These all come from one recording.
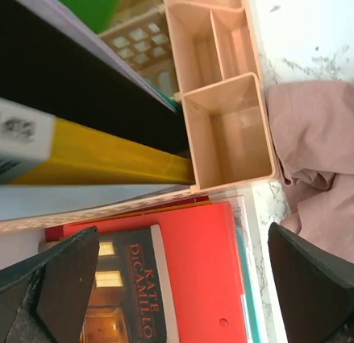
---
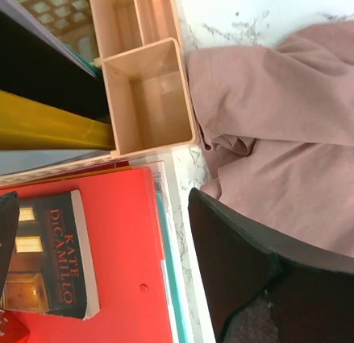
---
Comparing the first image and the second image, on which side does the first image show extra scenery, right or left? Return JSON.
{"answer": "left"}
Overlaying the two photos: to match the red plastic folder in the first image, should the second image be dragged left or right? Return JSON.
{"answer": "right"}
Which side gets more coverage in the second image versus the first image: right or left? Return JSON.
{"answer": "right"}
